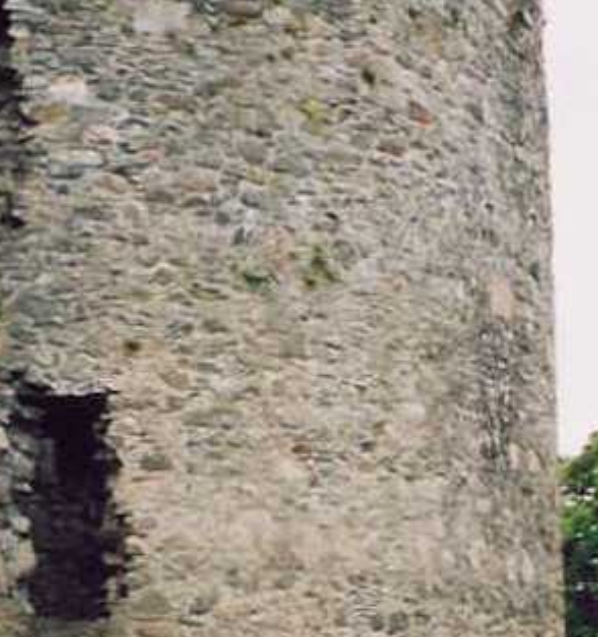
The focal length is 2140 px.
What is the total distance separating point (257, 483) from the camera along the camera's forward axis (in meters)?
14.0

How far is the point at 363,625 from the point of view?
14099mm

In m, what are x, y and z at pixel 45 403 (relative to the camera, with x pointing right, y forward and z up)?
(-1.67, 14.14, -0.56)

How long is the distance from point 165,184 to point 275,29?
4.76ft

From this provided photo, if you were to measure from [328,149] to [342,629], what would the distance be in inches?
132

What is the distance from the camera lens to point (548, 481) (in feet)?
54.6

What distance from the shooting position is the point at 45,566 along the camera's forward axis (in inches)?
555

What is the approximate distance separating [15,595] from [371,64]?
4.56m

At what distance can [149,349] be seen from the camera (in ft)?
46.1

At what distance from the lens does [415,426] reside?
1478cm

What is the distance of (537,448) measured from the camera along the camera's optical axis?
16427 mm

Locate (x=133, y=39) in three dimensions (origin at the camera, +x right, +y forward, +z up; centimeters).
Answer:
(-113, 1464, 190)

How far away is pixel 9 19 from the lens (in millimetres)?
14900

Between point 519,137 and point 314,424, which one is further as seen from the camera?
point 519,137

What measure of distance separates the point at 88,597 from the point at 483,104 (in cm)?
497

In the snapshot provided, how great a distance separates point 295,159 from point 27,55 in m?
1.95

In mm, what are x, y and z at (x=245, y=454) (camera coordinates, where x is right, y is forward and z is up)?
(-355, 14042, -896)

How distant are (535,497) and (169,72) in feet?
14.4

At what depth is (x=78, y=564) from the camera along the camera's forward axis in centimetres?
1416

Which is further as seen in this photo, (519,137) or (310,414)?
(519,137)
